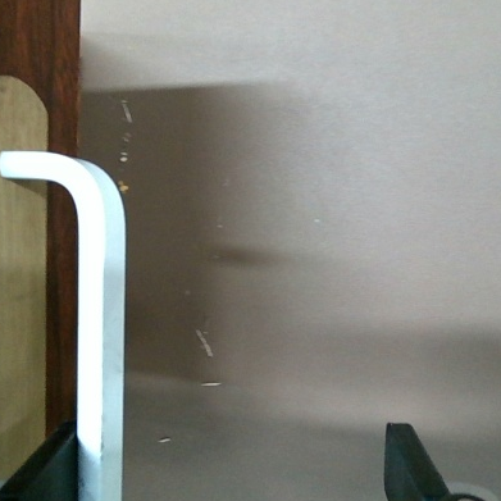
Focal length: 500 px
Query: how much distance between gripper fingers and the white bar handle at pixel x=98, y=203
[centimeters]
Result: 8.9
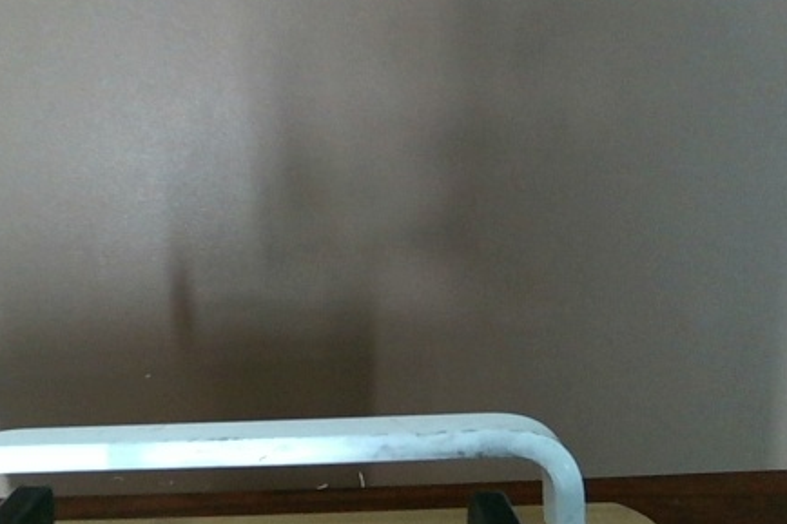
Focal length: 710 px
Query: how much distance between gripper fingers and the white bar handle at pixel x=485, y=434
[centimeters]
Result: 5.9
